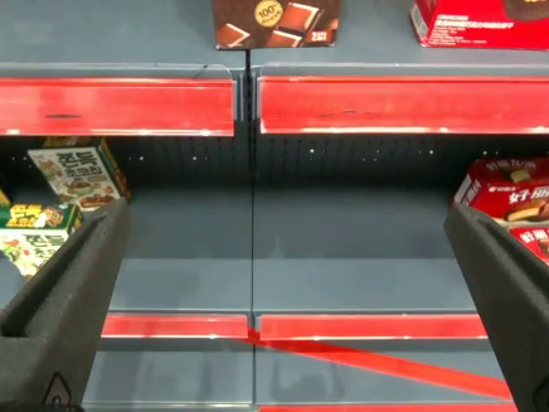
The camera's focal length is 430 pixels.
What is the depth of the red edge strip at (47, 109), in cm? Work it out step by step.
Real size ≈ 3.9 cm
Endpoints: (47, 79), (47, 133)
Apparent size = 133 - 79 = 54 px
Depth = focal length × real size / apparent size = 430 × 3.9 / 54 = 31.1 cm
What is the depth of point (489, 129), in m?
0.339
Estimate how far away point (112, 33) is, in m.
0.327
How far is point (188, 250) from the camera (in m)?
0.710
